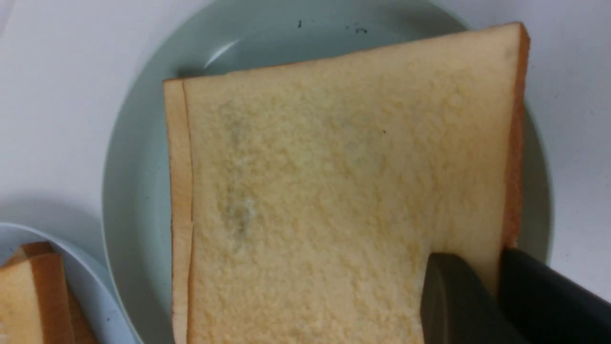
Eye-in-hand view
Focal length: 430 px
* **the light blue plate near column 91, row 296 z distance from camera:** 8.8 inches
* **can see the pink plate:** No
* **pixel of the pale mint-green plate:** column 138, row 191
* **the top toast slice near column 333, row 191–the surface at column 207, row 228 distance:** 2.0 inches
